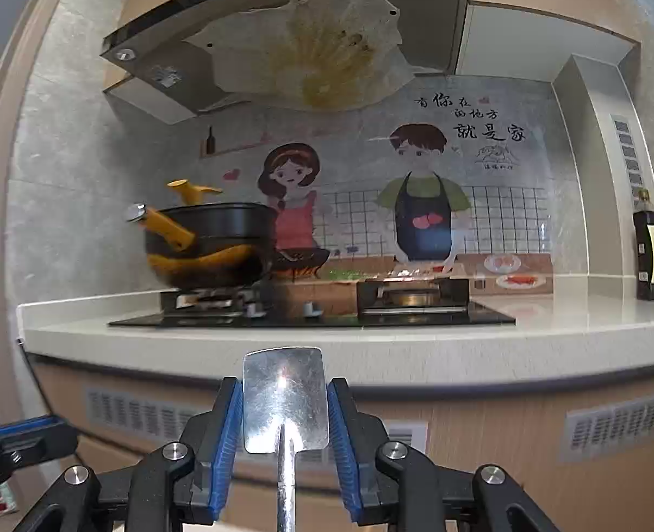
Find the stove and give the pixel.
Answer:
(313, 312)

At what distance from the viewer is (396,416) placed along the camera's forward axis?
1.147 ft

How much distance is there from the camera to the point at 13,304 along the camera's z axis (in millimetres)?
462

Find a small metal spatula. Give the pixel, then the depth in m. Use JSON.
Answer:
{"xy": [285, 399], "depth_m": 0.111}

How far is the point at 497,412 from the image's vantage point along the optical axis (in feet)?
1.066

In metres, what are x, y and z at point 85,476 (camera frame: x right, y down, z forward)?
(-0.059, 0.052, 0.055)

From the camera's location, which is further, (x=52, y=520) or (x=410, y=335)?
(x=410, y=335)

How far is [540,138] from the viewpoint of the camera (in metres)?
0.803

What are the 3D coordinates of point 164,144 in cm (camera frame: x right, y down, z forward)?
(-55.4, -44.5, 103.2)

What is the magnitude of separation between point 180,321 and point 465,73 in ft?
3.337

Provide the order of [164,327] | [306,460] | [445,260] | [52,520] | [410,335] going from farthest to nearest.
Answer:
[445,260] > [164,327] > [306,460] > [410,335] > [52,520]

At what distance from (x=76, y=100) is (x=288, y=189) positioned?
671 millimetres

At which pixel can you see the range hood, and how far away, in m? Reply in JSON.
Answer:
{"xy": [286, 40], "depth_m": 0.650}

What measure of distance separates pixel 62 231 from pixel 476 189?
107.0cm

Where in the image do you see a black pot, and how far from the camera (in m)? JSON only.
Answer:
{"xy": [210, 247], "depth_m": 0.588}

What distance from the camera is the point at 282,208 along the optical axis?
3.153ft

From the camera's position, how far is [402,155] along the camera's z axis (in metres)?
0.893

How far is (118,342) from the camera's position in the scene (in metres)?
0.405

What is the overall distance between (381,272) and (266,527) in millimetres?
679

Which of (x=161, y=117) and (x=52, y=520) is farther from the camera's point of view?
(x=161, y=117)

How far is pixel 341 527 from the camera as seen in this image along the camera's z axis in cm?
35.5
